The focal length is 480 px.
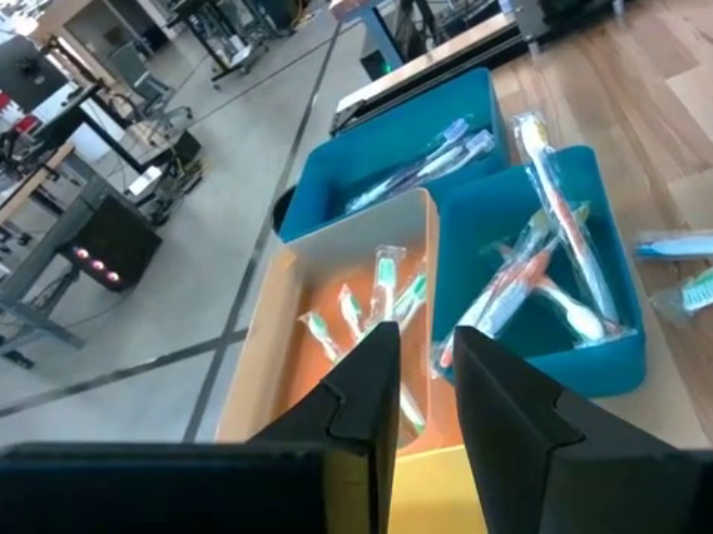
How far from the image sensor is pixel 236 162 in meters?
4.003

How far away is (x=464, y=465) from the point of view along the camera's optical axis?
0.869ft

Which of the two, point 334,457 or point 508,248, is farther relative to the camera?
point 508,248

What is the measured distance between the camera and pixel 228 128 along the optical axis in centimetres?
488.8

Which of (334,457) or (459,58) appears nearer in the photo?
(334,457)

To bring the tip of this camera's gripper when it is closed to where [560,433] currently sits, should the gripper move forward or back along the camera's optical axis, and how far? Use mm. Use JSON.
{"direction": "back", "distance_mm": 49}

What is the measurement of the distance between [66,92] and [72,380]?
7.846 feet

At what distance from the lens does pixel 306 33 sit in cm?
558.3

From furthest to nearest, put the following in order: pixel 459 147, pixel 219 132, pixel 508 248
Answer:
pixel 219 132
pixel 459 147
pixel 508 248

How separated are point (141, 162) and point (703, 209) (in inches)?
199.67

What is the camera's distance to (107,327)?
3219 mm

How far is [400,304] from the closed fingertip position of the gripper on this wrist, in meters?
0.323

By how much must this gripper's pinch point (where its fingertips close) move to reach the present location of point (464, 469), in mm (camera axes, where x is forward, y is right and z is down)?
(159, 45, 95)

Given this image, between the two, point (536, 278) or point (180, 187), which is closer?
point (536, 278)

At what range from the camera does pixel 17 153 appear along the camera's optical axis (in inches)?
141.45

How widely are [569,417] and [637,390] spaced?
0.887 ft

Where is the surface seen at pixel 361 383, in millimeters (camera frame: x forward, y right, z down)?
(75, 1, 18)

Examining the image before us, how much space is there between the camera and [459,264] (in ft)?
1.287

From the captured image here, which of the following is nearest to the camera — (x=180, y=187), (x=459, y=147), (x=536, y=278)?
(x=536, y=278)

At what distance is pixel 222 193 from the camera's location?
3689 mm

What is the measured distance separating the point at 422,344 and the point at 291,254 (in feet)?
0.636

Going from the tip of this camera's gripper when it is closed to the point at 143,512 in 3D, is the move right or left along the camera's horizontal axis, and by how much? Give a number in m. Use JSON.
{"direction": "left", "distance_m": 0.032}

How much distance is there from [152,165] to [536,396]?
5136mm

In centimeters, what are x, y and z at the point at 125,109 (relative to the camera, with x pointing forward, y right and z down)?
(544.5, -254.5, -174.9)

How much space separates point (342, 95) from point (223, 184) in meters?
1.148

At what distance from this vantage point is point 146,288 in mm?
3284

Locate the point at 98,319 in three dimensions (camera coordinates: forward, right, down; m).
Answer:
(3.373, -1.759, 0.362)
